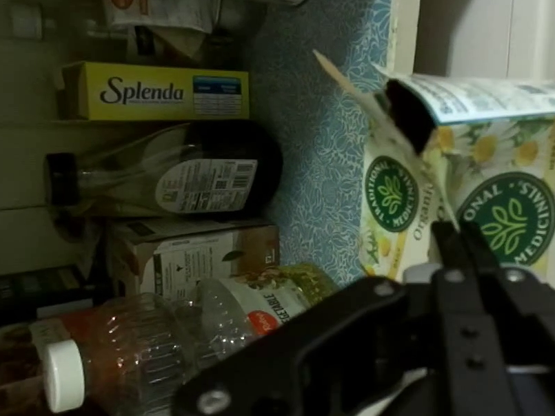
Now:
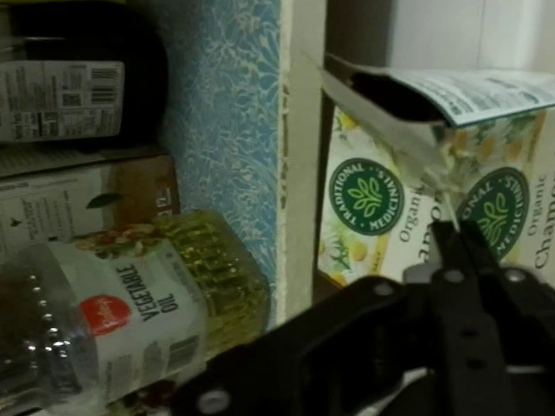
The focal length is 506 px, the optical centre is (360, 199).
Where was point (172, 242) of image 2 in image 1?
[293, 281]
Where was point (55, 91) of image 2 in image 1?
[213, 179]
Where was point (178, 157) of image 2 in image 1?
[283, 226]
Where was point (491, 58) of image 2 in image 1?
hidden
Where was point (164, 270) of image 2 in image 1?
[292, 298]
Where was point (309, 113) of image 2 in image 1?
hidden
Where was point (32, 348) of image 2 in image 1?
[220, 341]
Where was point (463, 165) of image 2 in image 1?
moved
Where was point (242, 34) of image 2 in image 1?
[350, 144]
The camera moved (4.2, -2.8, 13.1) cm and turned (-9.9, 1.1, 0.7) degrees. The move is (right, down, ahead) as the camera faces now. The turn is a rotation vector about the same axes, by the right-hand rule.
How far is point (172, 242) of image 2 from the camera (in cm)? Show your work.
Same point in image 1: (293, 281)
Lens distortion: small
Without the rotation = (293, 281) rotated by (9.9, -1.1, -0.7) degrees = (284, 194)
Shift in x = 284 - 172 = 112 px
Pixels from centre = 284 - 360 = -76 px
Depth = (focal length * move right - pixels from centre * move ahead) / shift = (506 * 4.2 - (-76) * 13.1) / 112 = (2125.2 - (-995.6)) / 112 = 3120.8 / 112 = 27.9 cm
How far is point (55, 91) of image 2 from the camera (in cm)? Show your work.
Same point in image 1: (213, 179)
Lens distortion: small
Without the rotation = (213, 179) rotated by (9.9, -1.1, -0.7) degrees = (198, 91)
Shift in x = 198 - 55 = 143 px
Pixels from centre = 198 - 360 = -162 px
Depth = (focal length * move right - pixels from centre * move ahead) / shift = (506 * 4.2 - (-162) * 13.1) / 143 = (2125.2 - (-2122.2)) / 143 = 4247.4 / 143 = 29.7 cm
